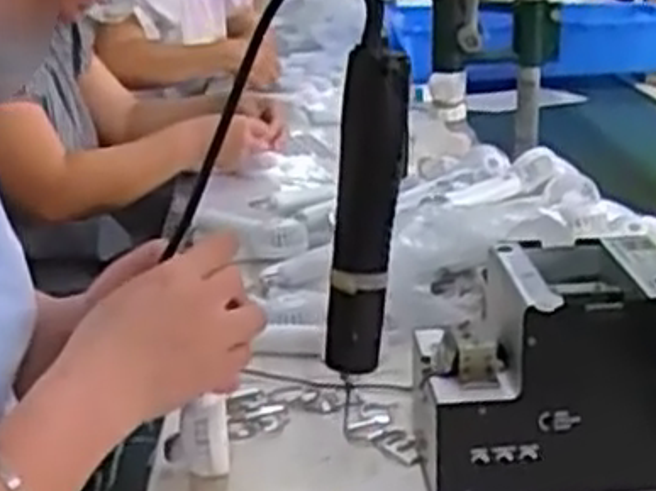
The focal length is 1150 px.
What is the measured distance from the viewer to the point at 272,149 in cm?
158.2

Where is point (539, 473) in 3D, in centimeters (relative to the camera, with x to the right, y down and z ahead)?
(13.9, 15.0, 75.6)

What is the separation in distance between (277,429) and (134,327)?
0.781ft

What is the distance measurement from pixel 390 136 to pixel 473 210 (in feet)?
1.257

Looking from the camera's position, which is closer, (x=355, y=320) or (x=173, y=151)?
(x=355, y=320)

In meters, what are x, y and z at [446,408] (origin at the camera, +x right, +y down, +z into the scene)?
(0.076, 0.105, 0.740)

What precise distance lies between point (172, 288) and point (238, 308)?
0.050 m

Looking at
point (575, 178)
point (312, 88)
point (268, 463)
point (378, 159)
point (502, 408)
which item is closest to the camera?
point (378, 159)

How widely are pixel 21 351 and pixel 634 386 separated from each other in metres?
0.399

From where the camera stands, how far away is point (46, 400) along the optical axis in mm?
668

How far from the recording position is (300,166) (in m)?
1.633

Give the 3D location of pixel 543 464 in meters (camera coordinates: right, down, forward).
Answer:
(0.141, 0.144, 0.753)

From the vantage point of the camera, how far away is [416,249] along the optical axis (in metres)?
1.023

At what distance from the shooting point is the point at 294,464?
2.709 ft

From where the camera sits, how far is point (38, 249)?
4.725 ft

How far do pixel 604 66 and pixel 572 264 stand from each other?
4.815 ft

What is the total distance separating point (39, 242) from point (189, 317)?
81.2 centimetres

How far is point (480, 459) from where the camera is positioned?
0.749m

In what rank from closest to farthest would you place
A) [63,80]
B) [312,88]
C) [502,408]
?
1. [502,408]
2. [63,80]
3. [312,88]

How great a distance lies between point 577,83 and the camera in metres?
2.152

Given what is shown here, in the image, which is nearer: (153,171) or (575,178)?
(575,178)

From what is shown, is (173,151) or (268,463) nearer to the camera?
(268,463)

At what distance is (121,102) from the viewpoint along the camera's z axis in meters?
1.792
